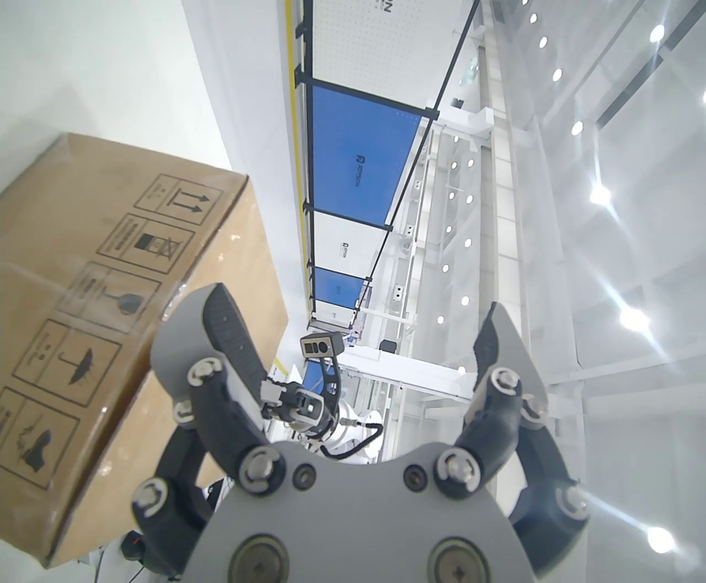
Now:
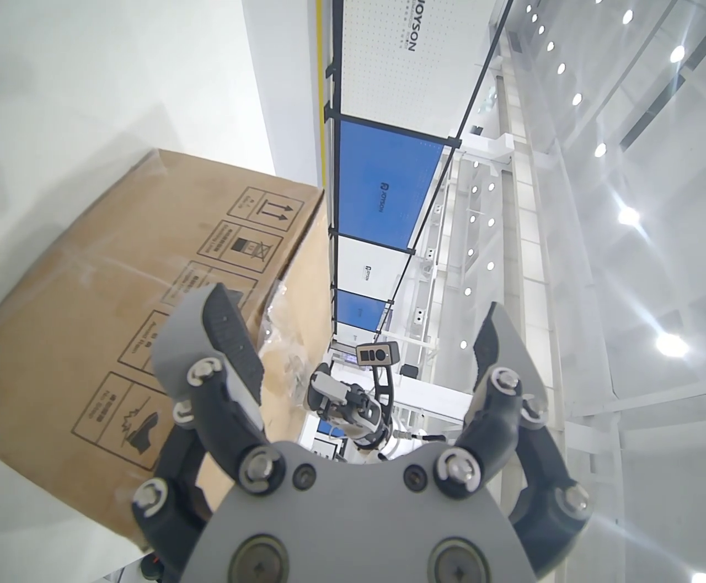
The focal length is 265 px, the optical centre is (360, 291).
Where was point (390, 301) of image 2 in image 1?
[368, 278]
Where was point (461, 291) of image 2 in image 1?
[439, 268]
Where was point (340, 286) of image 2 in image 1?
[317, 263]
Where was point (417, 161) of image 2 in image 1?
[394, 133]
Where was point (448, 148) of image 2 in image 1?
[425, 119]
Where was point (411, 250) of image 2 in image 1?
[389, 227]
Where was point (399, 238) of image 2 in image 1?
[376, 214]
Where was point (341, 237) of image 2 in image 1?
[316, 213]
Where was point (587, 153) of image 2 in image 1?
[564, 130]
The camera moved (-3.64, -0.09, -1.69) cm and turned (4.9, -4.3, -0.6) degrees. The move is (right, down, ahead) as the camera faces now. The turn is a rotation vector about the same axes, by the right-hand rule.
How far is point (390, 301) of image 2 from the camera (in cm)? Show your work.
In image 1: (368, 278)
Lens distortion: small
Corrected for the turn = (368, 278) rotated by (-4.9, 4.3, 0.6) degrees = (388, 301)
Parallax in x = 388 - 390 = -2 px, too small to triangulate
Depth by eye ≈ 454.1 cm
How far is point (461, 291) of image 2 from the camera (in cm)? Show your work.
In image 1: (439, 268)
Lens distortion: small
Corrected for the turn = (439, 268) rotated by (-4.9, 4.3, 0.6) degrees = (461, 291)
Parallax in x = 461 - 461 = 0 px, too small to triangulate
Depth by eye ≈ 779.3 cm
